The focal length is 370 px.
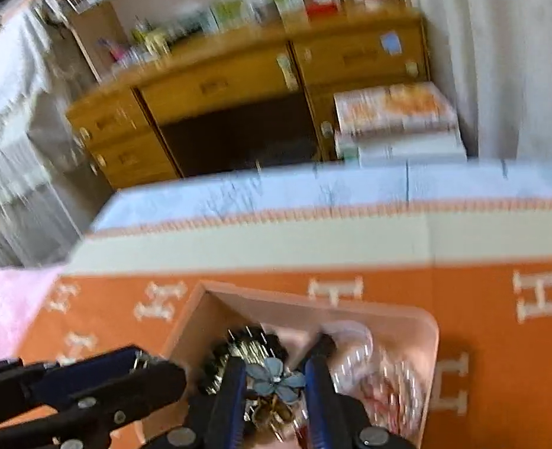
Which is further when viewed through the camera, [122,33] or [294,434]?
[122,33]

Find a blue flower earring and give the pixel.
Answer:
(270,377)

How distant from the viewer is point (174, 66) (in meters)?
0.974

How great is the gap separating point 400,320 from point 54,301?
0.428 meters

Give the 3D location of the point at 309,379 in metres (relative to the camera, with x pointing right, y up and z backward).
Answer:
(0.011, -0.049, -0.108)

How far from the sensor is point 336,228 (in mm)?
355

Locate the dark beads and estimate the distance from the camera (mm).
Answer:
(249,339), 267 mm

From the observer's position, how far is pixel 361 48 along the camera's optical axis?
33.29 inches

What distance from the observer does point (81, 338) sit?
0.347 meters

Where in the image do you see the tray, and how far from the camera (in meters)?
(422, 332), 0.211 meters

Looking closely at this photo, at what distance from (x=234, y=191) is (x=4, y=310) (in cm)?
67.7

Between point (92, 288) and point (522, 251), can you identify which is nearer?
point (522, 251)

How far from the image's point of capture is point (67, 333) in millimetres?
360

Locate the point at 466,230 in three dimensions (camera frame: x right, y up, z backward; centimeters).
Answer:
(17.6, -0.1, -30.4)

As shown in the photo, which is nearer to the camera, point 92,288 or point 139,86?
point 92,288

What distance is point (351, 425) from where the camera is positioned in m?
0.083

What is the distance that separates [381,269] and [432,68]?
2.585 feet

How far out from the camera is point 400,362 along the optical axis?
0.748 feet

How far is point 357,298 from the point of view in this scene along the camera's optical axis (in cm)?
28.6

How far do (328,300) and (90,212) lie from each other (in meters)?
1.354
